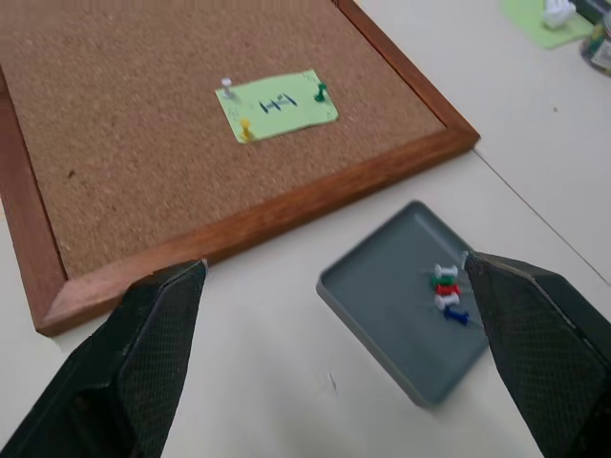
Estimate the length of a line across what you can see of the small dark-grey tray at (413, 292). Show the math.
Real size ≈ 8.8 cm
Edges: (365, 238), (473, 361)
Apparent size = sqrt((473 - 365)^2 + (361 - 238)^2) = 164 px
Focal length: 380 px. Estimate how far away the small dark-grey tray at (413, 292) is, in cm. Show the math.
Distance = focal length * real size / apparent size = 380 * 8.8 / 164 = 20.4 cm
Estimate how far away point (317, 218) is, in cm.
22.9
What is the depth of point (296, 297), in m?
0.206
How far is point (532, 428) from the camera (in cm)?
7.2
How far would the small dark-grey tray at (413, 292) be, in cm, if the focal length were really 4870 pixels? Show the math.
Distance = focal length * real size / apparent size = 4870 * 8.8 / 164 = 261.3 cm
